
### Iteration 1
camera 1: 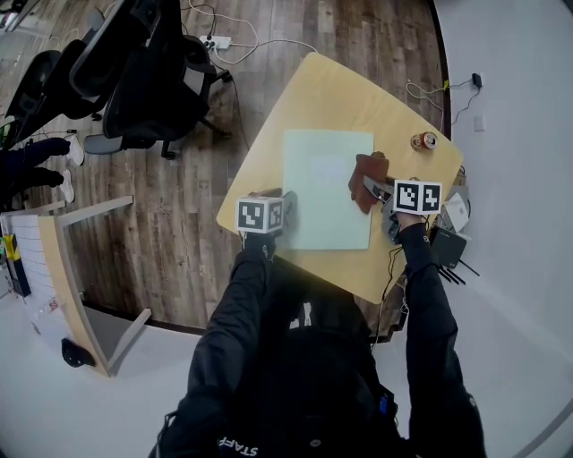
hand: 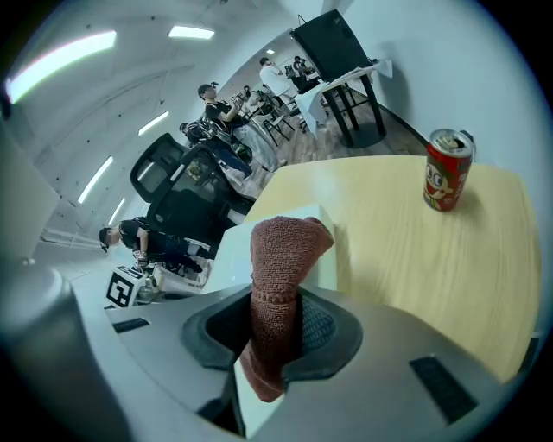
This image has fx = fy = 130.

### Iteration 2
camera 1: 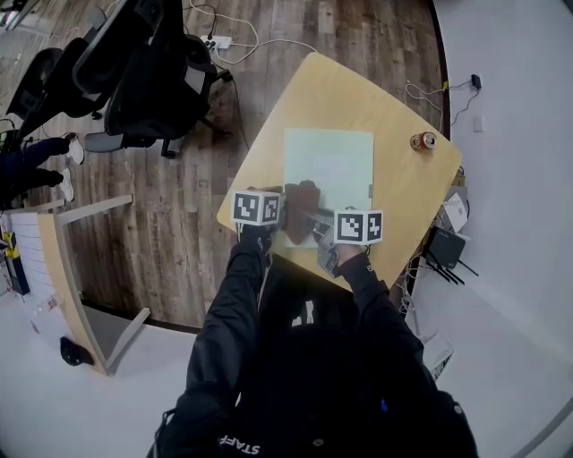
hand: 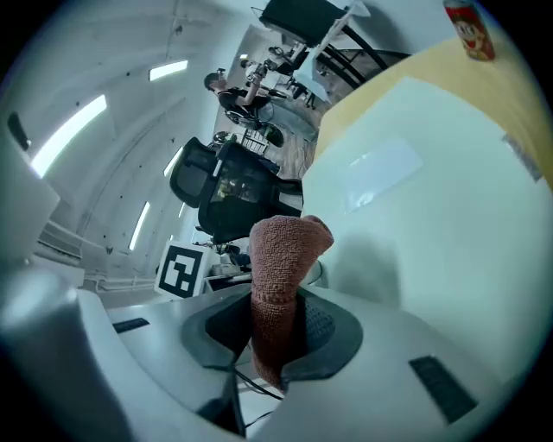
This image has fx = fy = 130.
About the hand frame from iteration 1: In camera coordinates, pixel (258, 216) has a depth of fourteen inches.
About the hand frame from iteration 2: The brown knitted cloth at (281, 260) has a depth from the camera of three inches.
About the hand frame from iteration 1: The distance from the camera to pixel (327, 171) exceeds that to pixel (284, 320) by eight inches.
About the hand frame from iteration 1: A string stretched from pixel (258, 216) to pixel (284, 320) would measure twelve inches.
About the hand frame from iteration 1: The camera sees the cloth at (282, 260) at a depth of three inches.
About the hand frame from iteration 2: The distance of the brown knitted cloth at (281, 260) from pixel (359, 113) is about thirteen inches.
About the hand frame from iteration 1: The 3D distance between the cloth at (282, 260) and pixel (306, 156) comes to seventy-eight inches.
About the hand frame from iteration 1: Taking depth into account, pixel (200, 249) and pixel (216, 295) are thirty-six inches apart.
